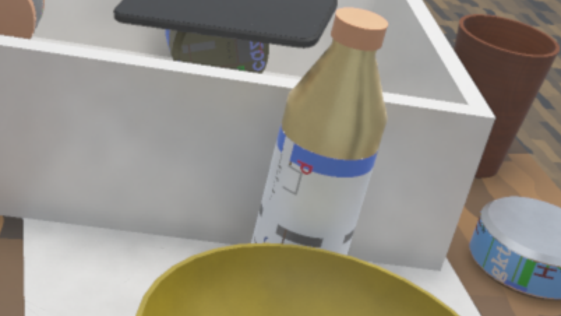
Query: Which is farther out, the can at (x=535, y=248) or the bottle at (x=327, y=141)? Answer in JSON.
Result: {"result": "can"}
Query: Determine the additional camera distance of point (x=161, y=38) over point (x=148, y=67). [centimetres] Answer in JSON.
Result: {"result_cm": 29.9}
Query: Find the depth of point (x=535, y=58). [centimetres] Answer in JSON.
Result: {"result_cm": 82.9}
